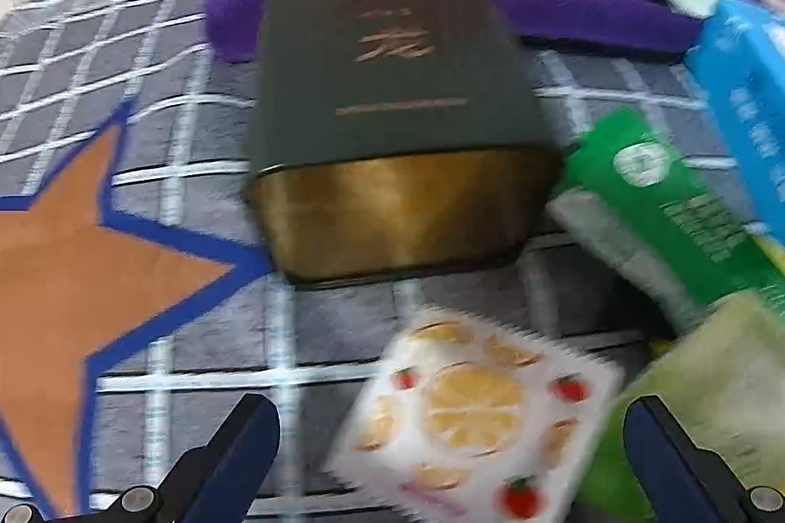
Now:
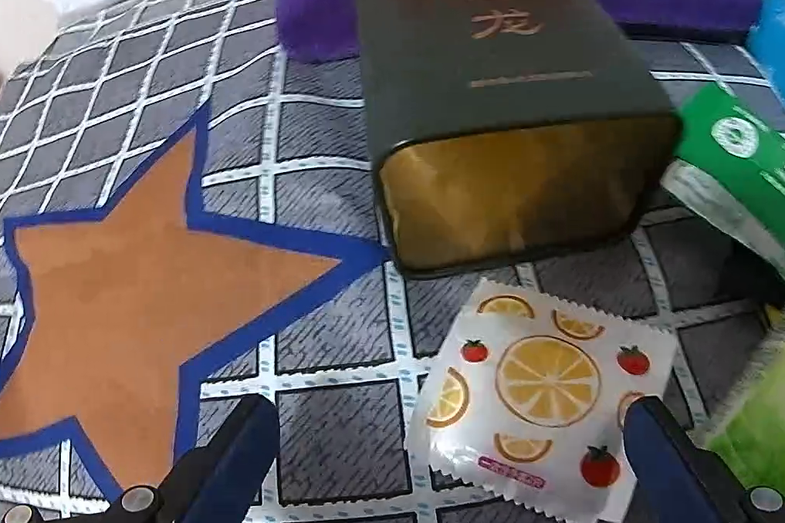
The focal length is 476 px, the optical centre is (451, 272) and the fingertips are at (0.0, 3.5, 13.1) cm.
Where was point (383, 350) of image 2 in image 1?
[260, 358]
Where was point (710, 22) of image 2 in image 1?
[645, 42]
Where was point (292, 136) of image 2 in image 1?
[202, 138]
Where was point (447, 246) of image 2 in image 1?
[328, 261]
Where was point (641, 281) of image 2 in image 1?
[522, 306]
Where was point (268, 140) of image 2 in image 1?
[179, 142]
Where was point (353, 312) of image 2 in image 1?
[237, 319]
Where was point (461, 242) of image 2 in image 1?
[341, 258]
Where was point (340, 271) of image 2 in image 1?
[232, 276]
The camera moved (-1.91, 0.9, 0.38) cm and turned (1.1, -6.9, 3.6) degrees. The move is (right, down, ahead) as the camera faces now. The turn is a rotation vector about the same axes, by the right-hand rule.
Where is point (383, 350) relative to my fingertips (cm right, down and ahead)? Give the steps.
Match in image 1: (260, 358)
Lens distortion: too large to triangulate
Depth ≈ 13.8 cm
Right of the camera = (x − centre x) × depth ÷ focal length = (383 − 451) × 13.8 ÷ 476 = -2.0 cm
Down from the camera = (y − centre y) × depth ÷ focal length = (350 − 272) × 13.8 ÷ 476 = 2.3 cm
From the fingertips = (right, down, depth) − fingertips = (-2.0, 2.3, 13.8) − (0.0, 3.5, 13.1) = (-2.0, -1.2, 0.7) cm
Is that point where the fingertips would close? maybe
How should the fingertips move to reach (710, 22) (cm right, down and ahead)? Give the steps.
Match in image 1: (645, 42)
Lens distortion: too large to triangulate
Depth ≈ 19.9 cm
Right of the camera ≈ 13.7 cm
Down from the camera ≈ -13.2 cm
From the fingertips = (right, down, depth) − fingertips = (13.7, -13.2, 19.9) − (0.0, 3.5, 13.1) = (13.7, -16.7, 6.8) cm
Is that point where the fingertips would close? no
